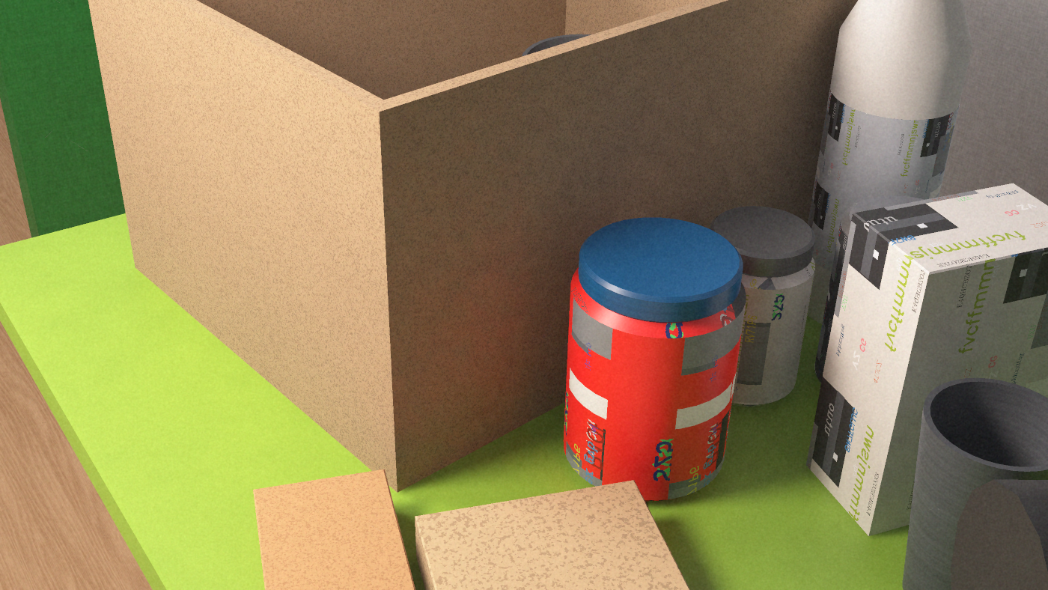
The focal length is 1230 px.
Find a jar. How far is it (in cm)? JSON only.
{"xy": [769, 298], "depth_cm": 67.9}
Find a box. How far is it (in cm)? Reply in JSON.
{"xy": [924, 334], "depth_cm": 57.0}
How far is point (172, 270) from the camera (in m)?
0.794
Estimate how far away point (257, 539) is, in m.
0.626
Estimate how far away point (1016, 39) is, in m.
1.019
